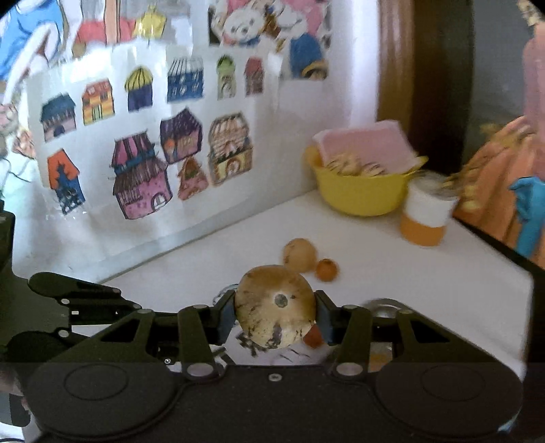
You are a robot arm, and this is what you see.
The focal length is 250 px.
Could you estimate how far the surface at x=402, y=196 is from the camera in millimeters?
387
Can you tell me whether the surface at x=174, y=99 or the surface at x=338, y=180 is closer to the camera?
surface at x=174, y=99
How far into the scene is the surface at x=304, y=209, counting from the camera in millimeters?
467
which one closer to camera, the surface at x=247, y=227 or the surface at x=190, y=208?
surface at x=190, y=208
Distance of the surface at x=402, y=196 relative to the surface at x=174, y=99 in millimeters?
372
camera to the surface at x=334, y=329 distance pls
Answer in millimeters.
97
what's the real distance the surface at x=190, y=208 to the surface at x=304, y=209
Answer in millimeters.
211
